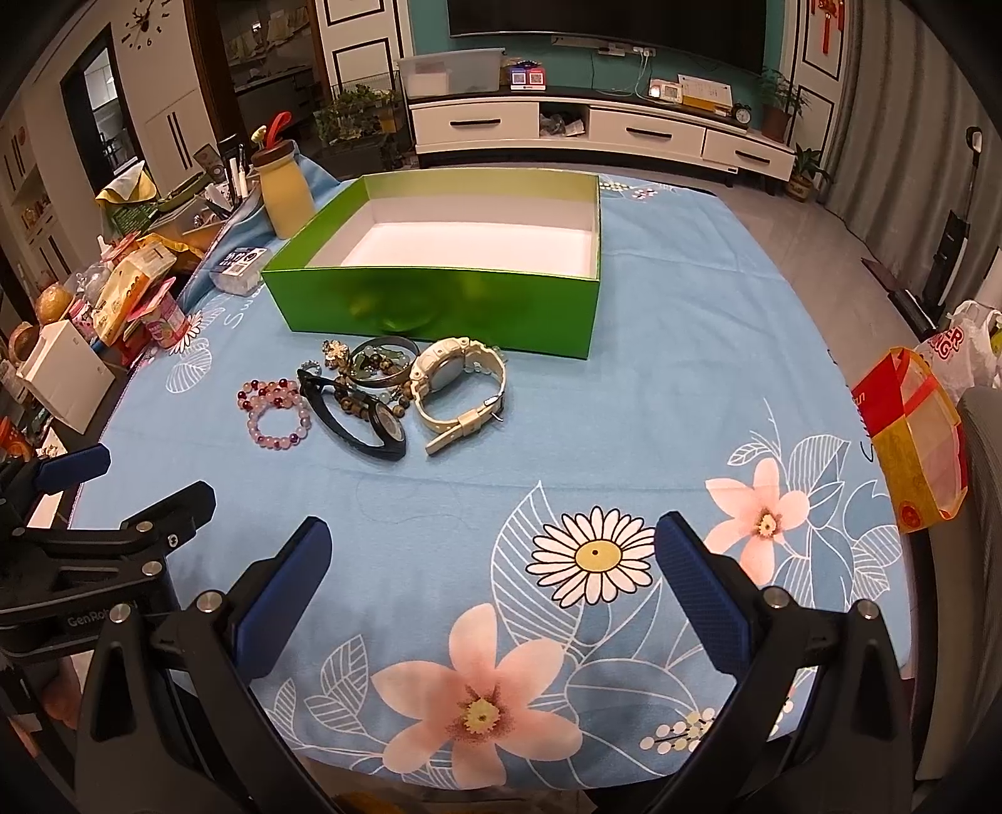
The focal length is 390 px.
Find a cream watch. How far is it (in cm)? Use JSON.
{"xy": [446, 357], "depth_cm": 24.8}
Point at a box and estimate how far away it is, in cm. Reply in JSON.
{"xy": [488, 255], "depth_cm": 37.6}
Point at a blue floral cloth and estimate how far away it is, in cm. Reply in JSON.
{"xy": [495, 625], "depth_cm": 18.4}
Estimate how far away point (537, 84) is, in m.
1.33
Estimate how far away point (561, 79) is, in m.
1.46
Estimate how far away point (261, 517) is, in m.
0.22
